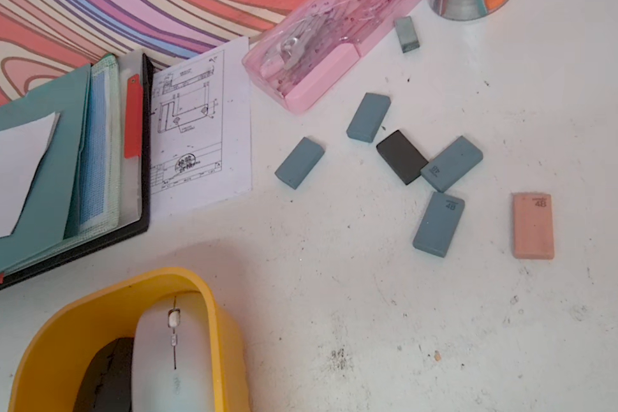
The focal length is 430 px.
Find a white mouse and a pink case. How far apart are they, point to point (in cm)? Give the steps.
White mouse: pixel (171, 358), depth ≈ 29.6 cm
Pink case: pixel (303, 55), depth ≈ 45.9 cm
Difference across the image ≈ 26.5 cm
Depth difference = 45.9 − 29.6 = 16.3 cm
Straight-line distance = √(difference across the image² + depth difference²) = √(26.5² + 16.3²) = 31.1 cm
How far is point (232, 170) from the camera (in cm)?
43.2
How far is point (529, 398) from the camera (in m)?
0.273
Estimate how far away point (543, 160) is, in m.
0.344
